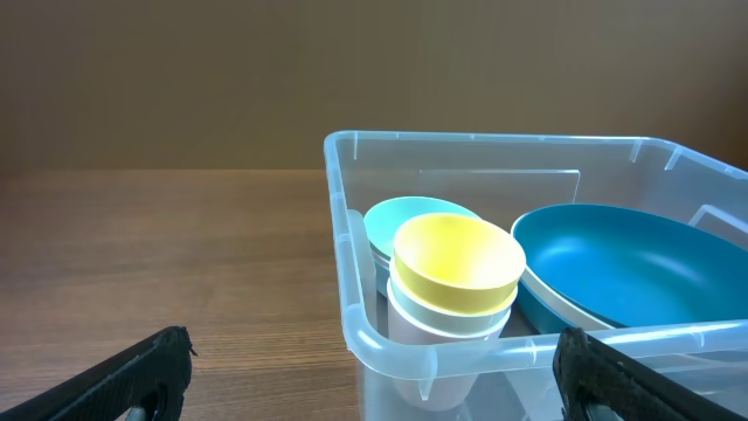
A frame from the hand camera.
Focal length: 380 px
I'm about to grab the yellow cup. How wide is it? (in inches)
2.7 in

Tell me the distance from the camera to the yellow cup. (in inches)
9.2 in

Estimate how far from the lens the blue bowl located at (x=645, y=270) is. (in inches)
14.3 in

